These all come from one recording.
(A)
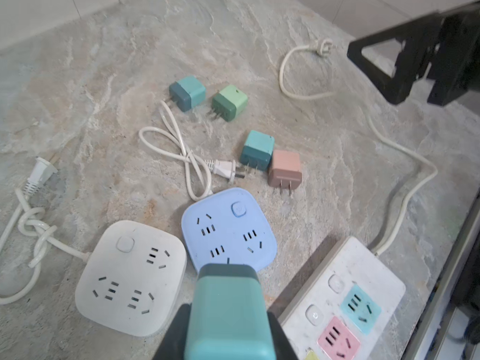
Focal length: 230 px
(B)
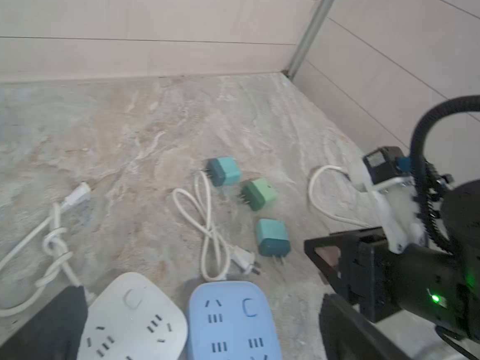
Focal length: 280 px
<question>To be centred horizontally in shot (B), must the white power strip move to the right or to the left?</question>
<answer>right</answer>
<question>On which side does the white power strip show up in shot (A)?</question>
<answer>right</answer>
